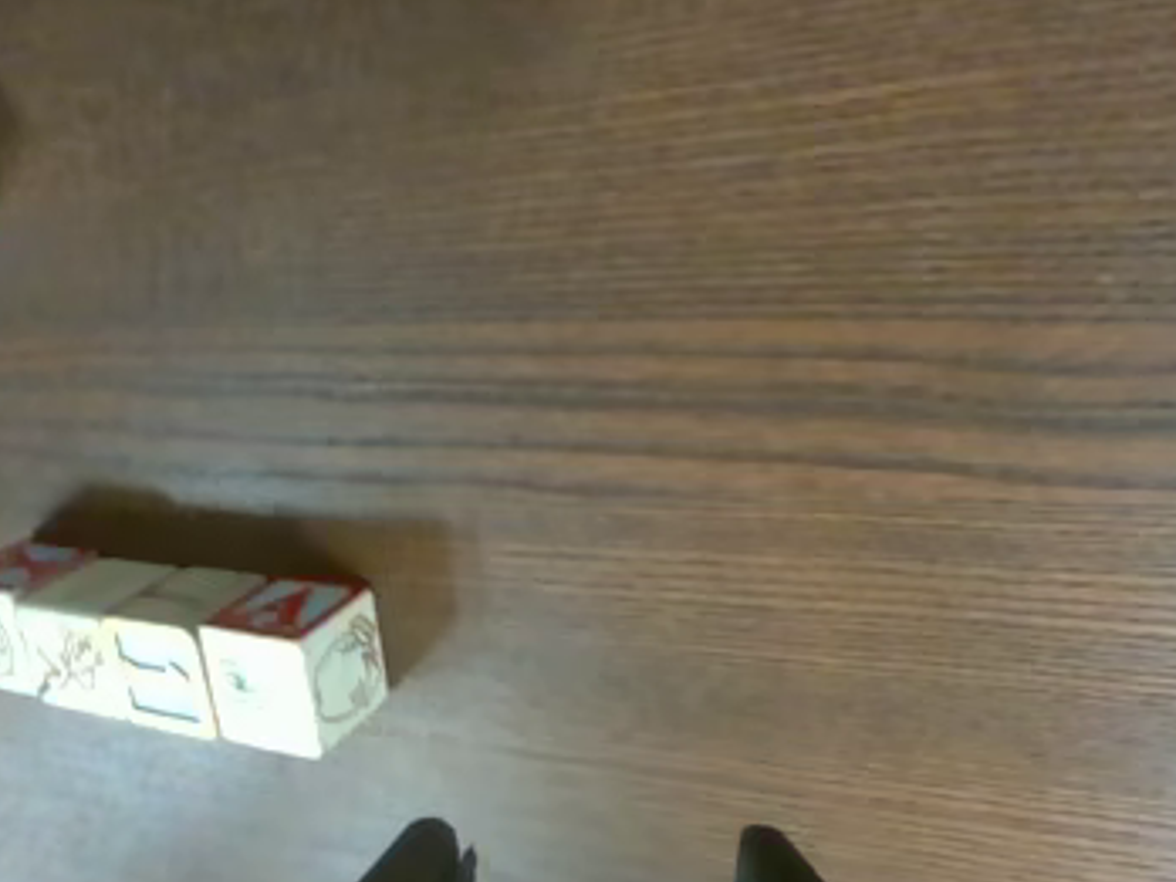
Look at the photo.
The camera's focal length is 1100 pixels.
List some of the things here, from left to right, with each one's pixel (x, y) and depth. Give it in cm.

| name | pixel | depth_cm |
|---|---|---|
| white toy block | [59, 623] | 27.1 |
| white toy block | [150, 667] | 26.2 |
| white toy block | [295, 664] | 24.2 |

